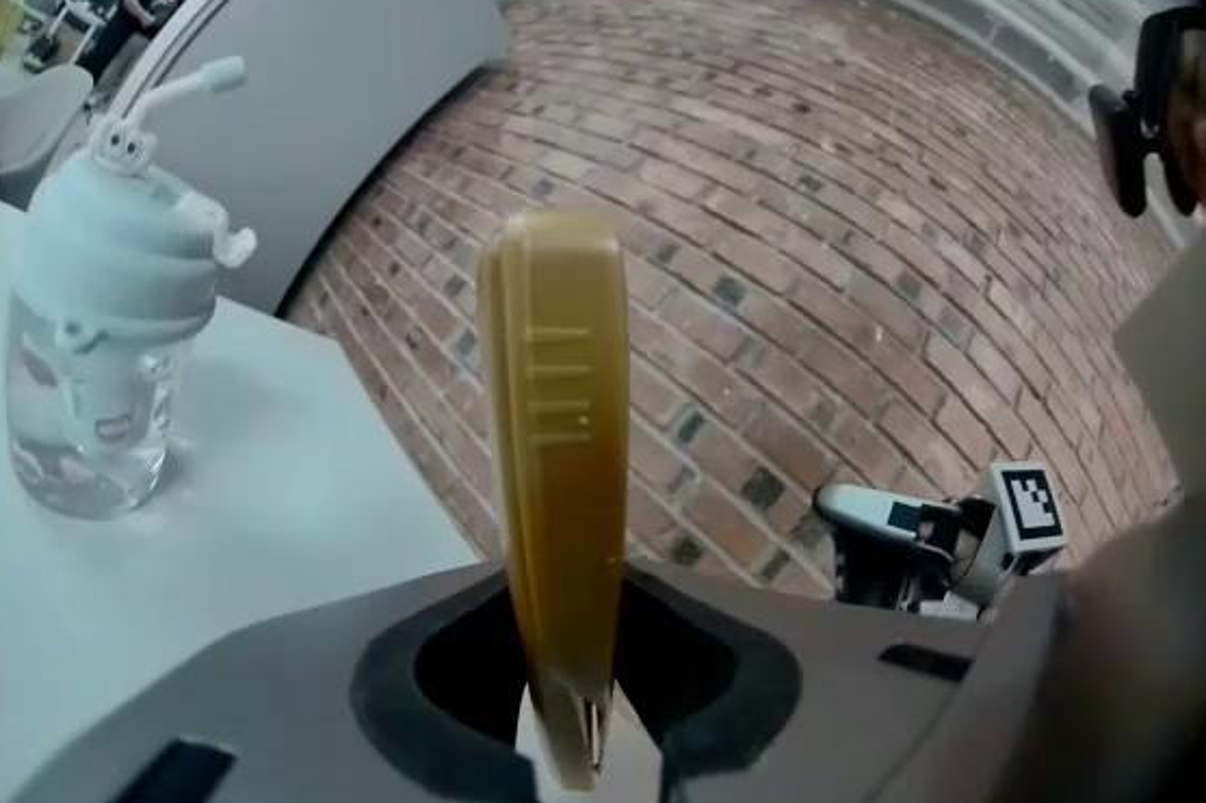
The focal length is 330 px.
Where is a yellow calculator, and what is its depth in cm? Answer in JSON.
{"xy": [557, 431], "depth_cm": 6.7}
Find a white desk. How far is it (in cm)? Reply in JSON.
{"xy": [282, 498], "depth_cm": 17.8}
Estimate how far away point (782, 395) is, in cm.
34.9
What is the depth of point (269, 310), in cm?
64.0
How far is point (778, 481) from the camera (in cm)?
33.6
